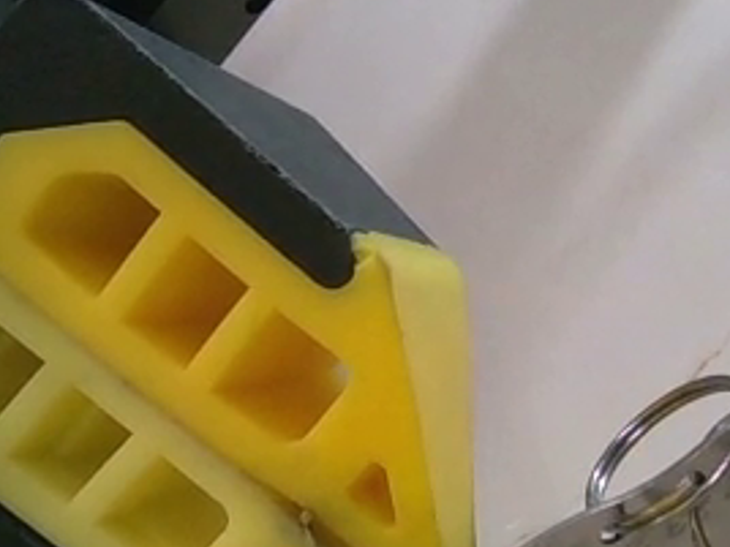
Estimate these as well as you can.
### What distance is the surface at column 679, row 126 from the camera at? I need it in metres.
about 0.350 m

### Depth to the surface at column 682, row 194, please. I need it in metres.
about 0.339 m

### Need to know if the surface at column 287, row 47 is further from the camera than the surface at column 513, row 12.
yes

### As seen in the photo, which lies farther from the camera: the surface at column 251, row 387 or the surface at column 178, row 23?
the surface at column 178, row 23

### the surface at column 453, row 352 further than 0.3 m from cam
no

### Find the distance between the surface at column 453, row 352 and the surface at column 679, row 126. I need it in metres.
about 0.265 m

